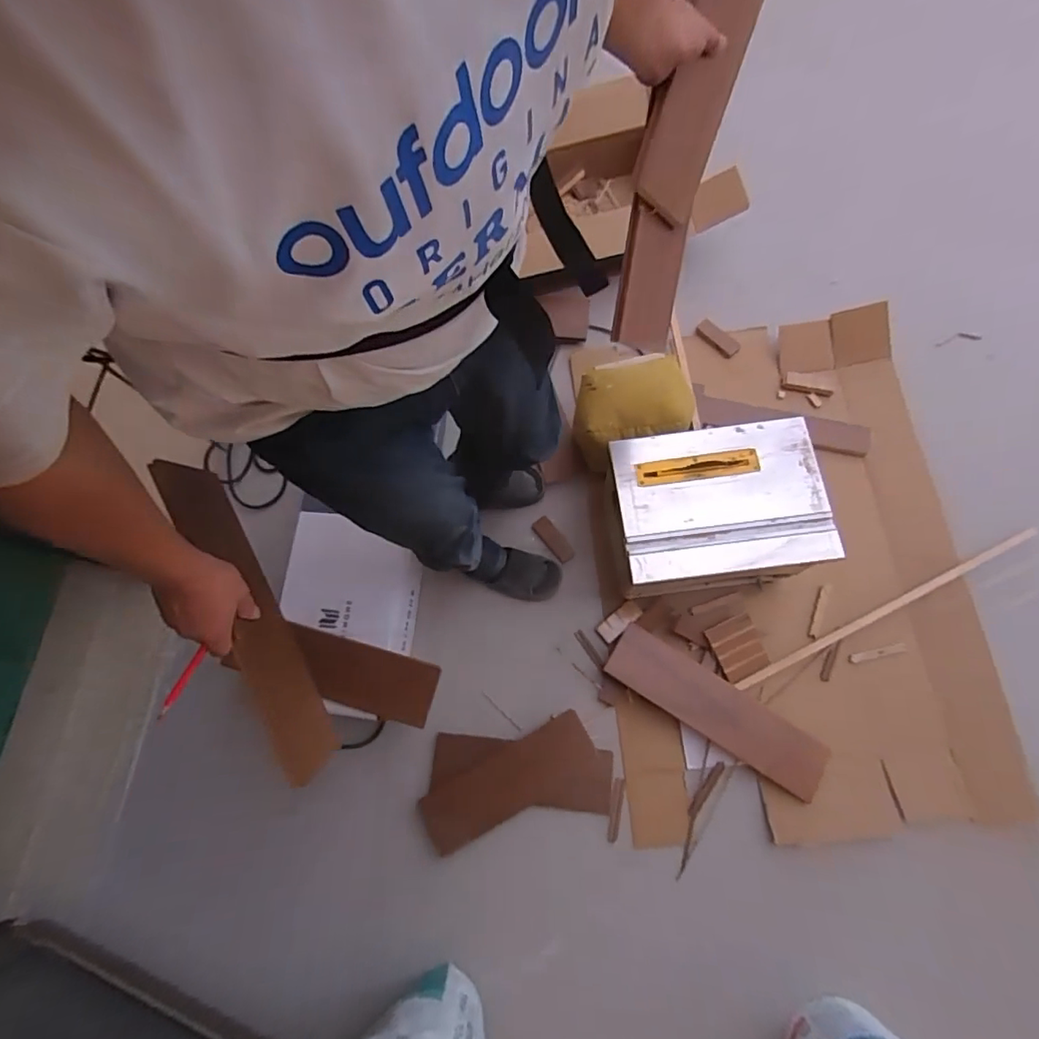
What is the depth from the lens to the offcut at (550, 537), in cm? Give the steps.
Edges: (536, 520), (570, 561)
True span across the line of sight ~ 13.3 cm
Apparent span = sqrt((570 - 536)**2 + (561 - 520)**2) = 53 px
Focal length ~ 550 px
Distance = focal length * true span / apparent span = 550 * 13.3 / 53 = 138.0 cm
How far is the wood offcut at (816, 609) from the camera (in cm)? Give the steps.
Edges: (824, 585), (810, 639)
True span across the line of sight ~ 13.0 cm
Apparent span = sqrt((824 - 810)**2 + (639 - 585)**2) = 56 px
Distance = focal length * true span / apparent span = 550 * 13.0 / 56 = 127.7 cm
